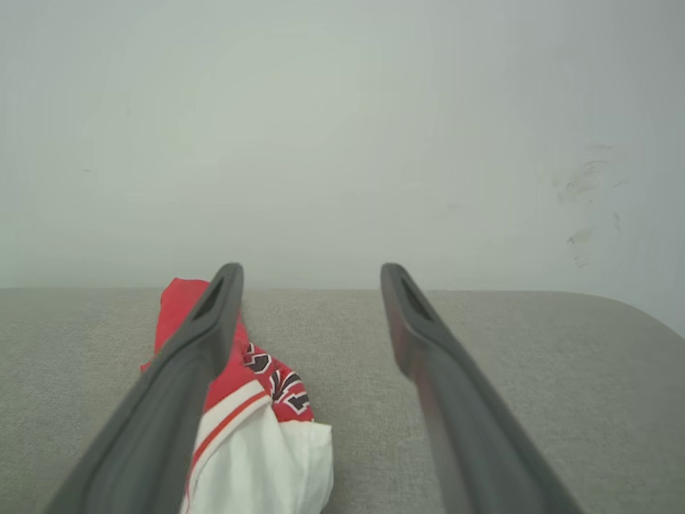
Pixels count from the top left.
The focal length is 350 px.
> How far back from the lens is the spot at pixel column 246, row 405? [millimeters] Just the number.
188
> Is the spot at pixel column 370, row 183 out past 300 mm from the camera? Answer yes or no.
yes
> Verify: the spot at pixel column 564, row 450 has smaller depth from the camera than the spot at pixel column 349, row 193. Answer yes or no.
yes
